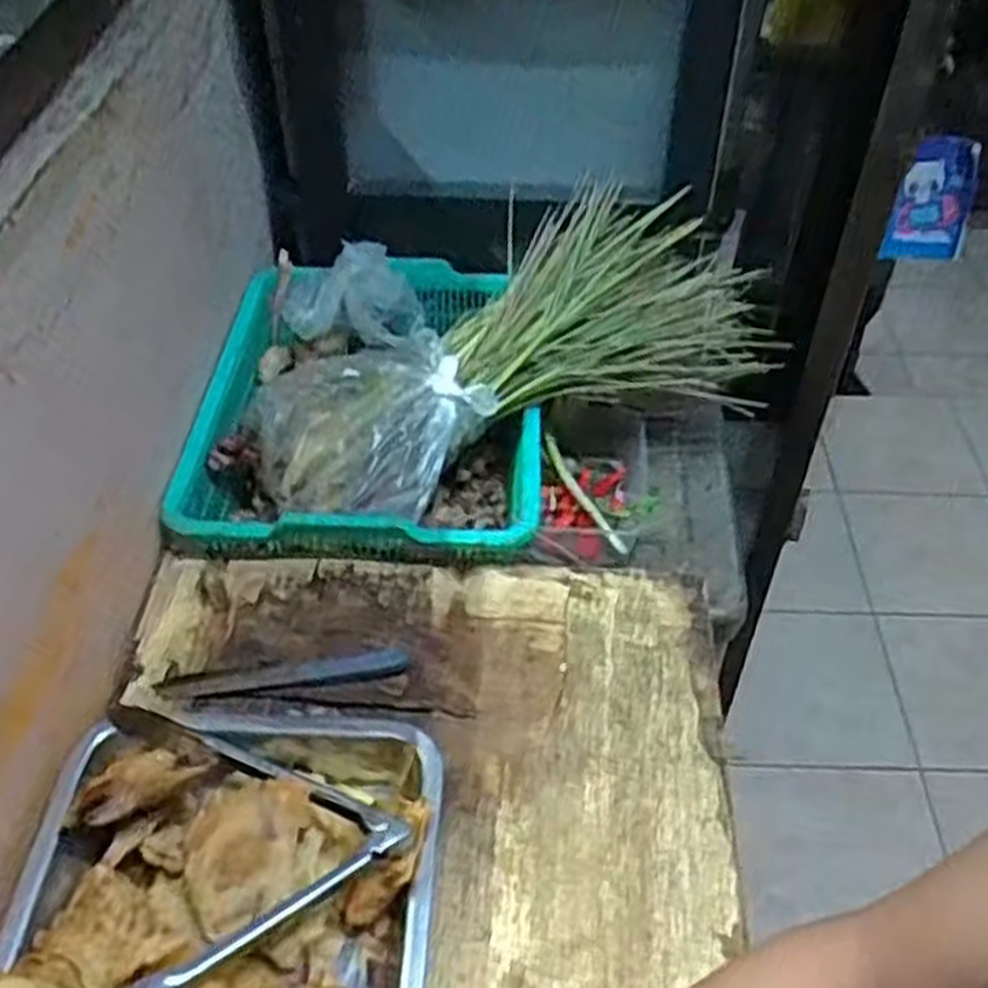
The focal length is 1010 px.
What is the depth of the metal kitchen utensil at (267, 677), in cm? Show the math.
Endpoints: (156, 693), (409, 657)
True size ≈ 18.7 cm
Apparent size = sqrt((409 - 156)^2 + (693 - 657)^2) = 256 px
Depth = focal length * true size / apparent size = 1010 * 18.7 / 256 = 73.8 cm
